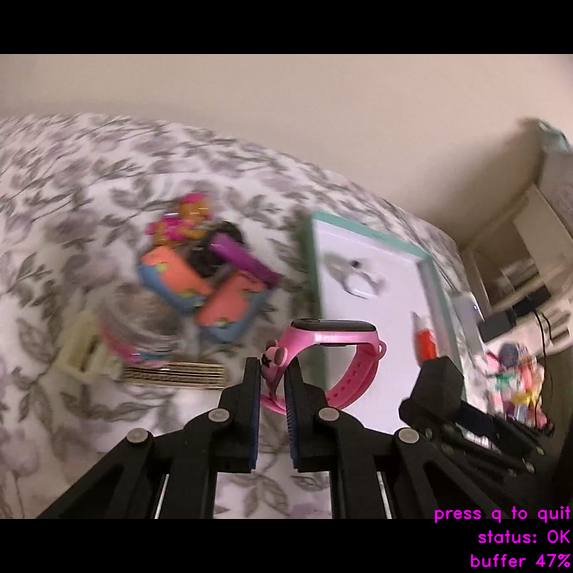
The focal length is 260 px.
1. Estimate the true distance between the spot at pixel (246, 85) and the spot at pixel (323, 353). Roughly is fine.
Roughly 43 centimetres
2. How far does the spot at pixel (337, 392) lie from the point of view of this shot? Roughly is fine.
Roughly 14 centimetres
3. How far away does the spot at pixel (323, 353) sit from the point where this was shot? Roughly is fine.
Roughly 23 centimetres
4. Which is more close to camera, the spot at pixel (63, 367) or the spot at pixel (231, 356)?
The spot at pixel (63, 367)
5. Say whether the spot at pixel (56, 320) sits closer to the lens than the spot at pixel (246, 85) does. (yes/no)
Yes
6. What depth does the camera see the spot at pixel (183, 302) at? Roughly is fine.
Roughly 21 centimetres
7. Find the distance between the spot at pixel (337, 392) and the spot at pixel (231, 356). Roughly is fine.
Roughly 12 centimetres
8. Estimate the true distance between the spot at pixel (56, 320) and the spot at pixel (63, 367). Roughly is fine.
Roughly 6 centimetres
